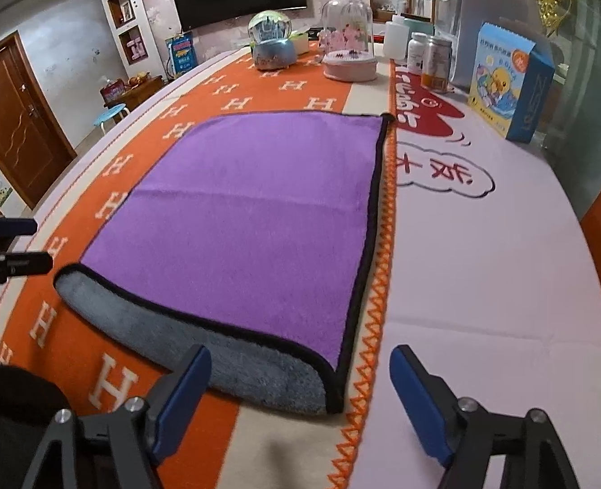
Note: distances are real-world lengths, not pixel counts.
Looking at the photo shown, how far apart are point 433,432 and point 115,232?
0.322 metres

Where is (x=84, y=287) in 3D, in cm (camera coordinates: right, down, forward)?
(-20.6, 3.5, 20.0)

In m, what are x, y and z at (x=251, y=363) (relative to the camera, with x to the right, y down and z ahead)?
(-0.029, 0.069, 0.148)

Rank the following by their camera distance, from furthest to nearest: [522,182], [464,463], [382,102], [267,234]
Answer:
[382,102]
[522,182]
[267,234]
[464,463]

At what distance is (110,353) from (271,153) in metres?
0.258

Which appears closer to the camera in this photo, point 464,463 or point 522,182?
point 464,463

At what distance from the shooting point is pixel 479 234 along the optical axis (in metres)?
0.211

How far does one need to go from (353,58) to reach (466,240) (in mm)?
408

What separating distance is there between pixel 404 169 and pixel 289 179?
0.122 m

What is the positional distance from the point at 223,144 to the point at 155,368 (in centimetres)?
27.0

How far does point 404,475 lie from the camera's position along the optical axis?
10.8 centimetres

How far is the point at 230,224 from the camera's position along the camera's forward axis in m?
0.235

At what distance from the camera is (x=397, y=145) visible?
301 millimetres

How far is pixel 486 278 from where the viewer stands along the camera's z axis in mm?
183

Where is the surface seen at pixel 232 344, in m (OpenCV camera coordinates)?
(-0.042, 0.061, 0.156)

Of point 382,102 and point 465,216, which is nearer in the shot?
point 465,216

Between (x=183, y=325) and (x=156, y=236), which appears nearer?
(x=183, y=325)

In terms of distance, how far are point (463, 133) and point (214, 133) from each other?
13.80 inches

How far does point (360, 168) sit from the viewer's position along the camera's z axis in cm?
26.1

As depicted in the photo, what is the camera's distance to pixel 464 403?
6.5 centimetres

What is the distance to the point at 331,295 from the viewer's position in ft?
0.600

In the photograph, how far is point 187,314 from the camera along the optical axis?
0.575 ft

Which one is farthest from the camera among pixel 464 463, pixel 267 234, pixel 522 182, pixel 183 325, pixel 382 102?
pixel 382 102
